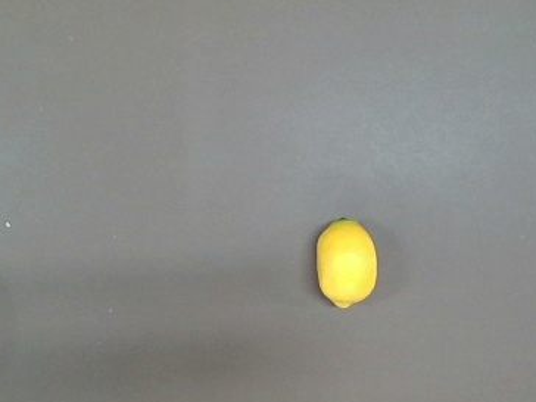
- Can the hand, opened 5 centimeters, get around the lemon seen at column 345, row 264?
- Nope
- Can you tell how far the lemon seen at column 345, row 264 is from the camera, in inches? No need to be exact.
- 22 inches
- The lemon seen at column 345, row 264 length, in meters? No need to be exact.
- 0.09 meters
